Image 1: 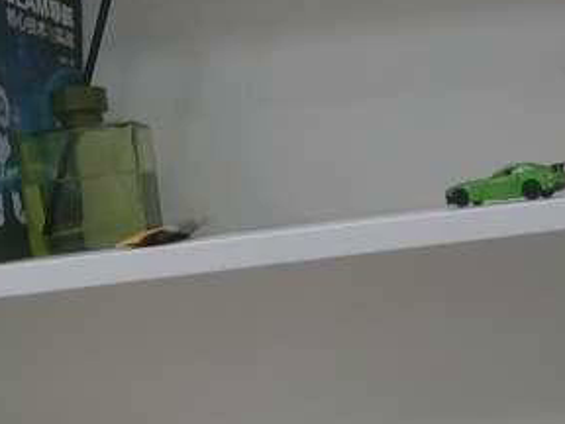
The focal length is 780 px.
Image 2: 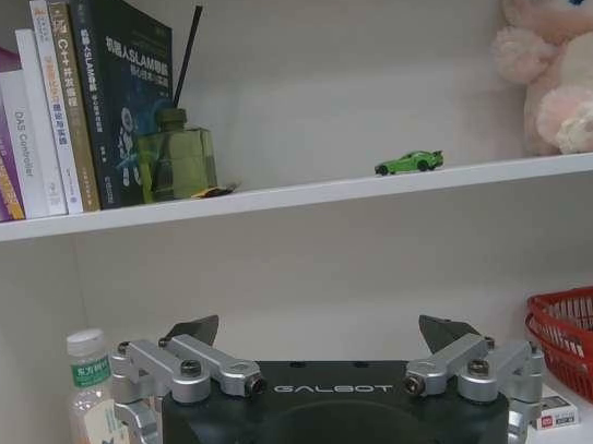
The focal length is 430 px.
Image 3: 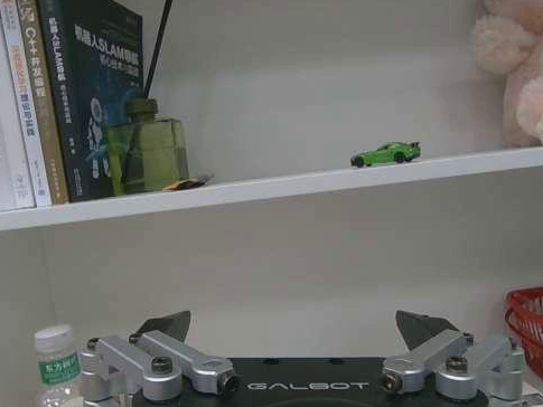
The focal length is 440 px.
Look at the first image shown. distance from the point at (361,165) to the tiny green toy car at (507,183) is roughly 0.20 m
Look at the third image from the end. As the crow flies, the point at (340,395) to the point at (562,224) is 0.31 m.
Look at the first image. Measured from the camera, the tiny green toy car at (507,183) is 0.51 m away.
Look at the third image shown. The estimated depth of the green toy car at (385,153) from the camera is 0.51 m.
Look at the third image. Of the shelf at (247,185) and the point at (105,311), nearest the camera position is the shelf at (247,185).
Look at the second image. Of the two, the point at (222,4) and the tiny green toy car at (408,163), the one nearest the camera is the tiny green toy car at (408,163).
